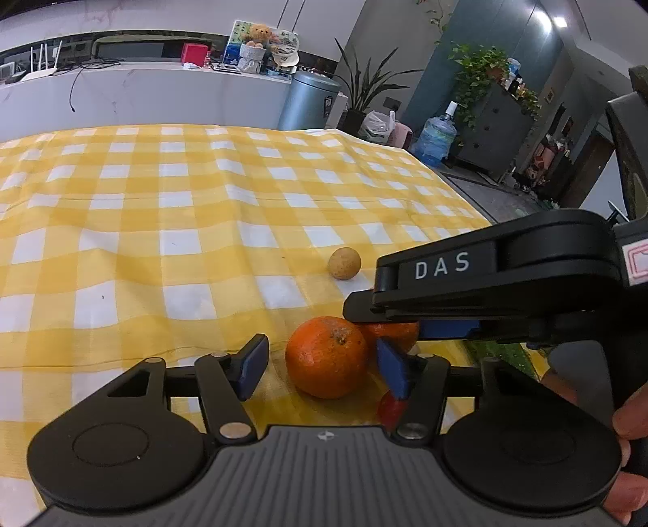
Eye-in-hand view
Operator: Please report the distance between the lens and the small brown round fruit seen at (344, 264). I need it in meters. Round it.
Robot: 0.22 meters.
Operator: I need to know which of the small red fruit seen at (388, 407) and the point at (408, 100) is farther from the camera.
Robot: The point at (408, 100).
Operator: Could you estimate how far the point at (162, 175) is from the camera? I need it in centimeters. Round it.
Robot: 25 centimeters.
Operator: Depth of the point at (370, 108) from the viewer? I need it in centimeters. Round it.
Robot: 198 centimeters.
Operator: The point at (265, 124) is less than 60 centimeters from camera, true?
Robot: No.
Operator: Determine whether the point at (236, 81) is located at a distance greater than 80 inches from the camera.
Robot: No.
